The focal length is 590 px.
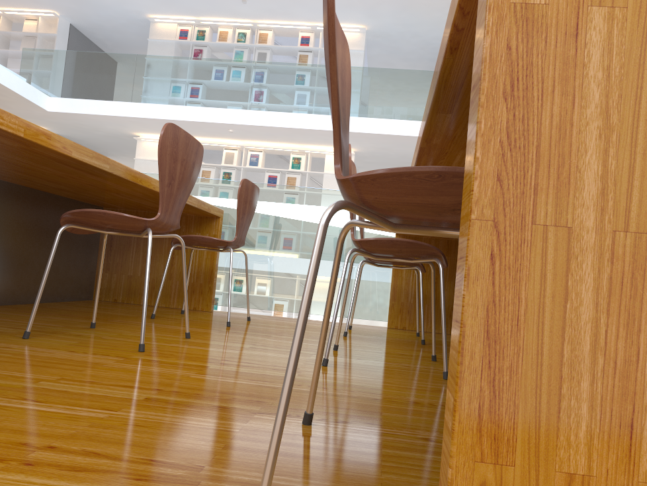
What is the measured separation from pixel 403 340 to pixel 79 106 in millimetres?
7550

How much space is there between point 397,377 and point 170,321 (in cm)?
134

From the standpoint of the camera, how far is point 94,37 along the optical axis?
11064mm

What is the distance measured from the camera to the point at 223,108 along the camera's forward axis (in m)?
8.49

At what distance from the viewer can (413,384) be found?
1.59 metres

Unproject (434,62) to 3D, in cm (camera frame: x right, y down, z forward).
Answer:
(203, -329, 1072)

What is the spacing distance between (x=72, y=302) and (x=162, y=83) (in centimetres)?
626

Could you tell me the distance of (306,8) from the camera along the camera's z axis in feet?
29.6

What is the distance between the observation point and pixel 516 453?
36 centimetres

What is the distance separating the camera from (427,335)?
322cm

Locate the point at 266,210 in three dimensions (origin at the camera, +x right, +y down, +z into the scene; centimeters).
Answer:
(-35, -20, 358)

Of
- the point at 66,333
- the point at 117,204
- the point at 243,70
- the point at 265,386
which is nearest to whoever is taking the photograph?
the point at 265,386

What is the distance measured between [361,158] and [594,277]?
9.78 meters

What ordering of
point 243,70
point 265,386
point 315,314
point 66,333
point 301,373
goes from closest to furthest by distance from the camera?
point 265,386 < point 301,373 < point 66,333 < point 315,314 < point 243,70

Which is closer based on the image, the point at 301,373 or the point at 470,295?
the point at 470,295

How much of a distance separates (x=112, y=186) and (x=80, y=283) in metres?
1.13

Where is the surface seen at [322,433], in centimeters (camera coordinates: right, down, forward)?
(0, 33, 100)

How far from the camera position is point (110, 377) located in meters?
1.30

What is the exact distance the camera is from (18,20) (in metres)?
10.5

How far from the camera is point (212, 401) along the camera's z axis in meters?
1.16

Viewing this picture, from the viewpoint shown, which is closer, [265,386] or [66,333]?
[265,386]

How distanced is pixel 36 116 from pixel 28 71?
26.5 inches

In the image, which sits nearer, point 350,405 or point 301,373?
point 350,405
